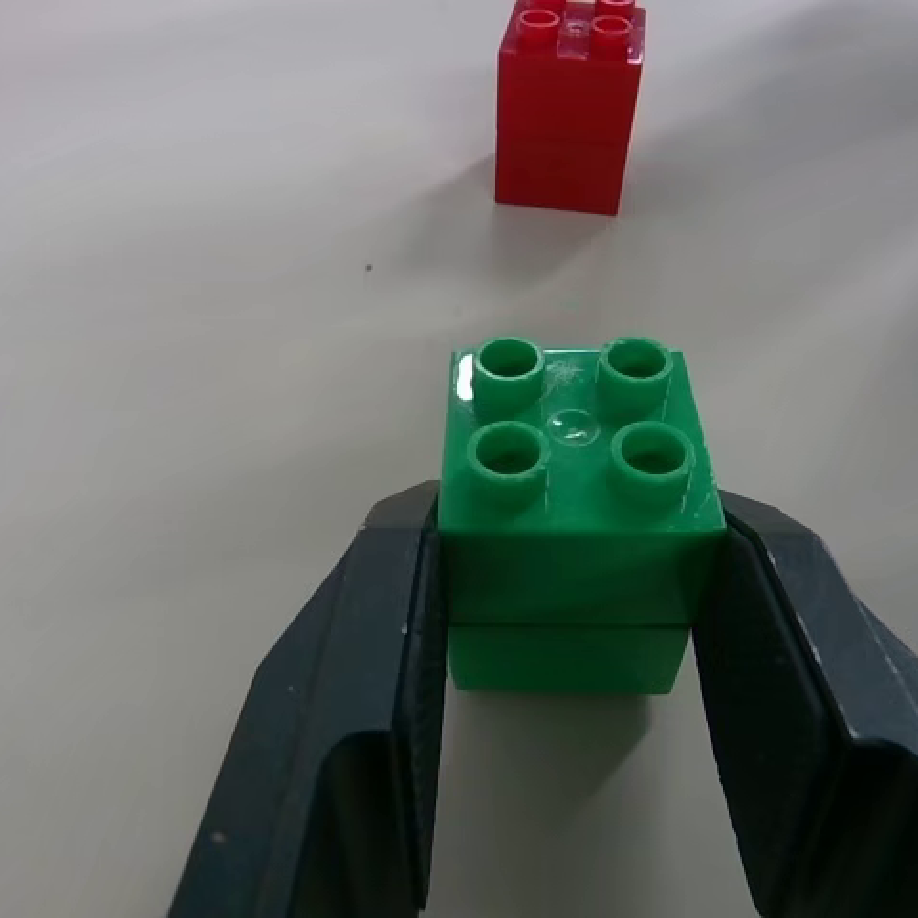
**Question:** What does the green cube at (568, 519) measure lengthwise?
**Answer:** around 4.6 cm

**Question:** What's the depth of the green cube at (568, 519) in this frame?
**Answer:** around 8.1 cm

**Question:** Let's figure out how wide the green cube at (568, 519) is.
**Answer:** around 3.1 cm

